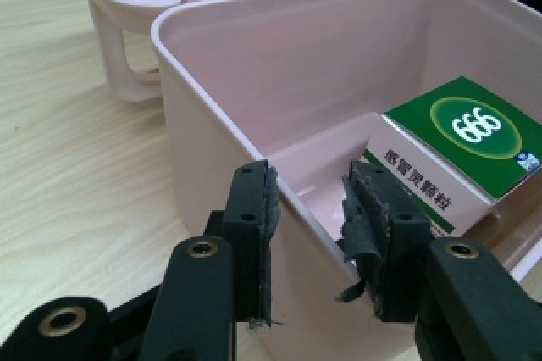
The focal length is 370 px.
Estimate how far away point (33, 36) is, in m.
0.328
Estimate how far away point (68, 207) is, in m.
0.225
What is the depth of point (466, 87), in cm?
23.4
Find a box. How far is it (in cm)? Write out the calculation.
Pixel: (456, 143)
Edges: (414, 98), (504, 195)
Span in pixels = √((504 − 414)² + (195 − 98)²) = 132 px
Real span ≈ 7.3 cm
Distance = focal length × real span ÷ span in pixels = 370 × 7.3 ÷ 132 = 20.5 cm
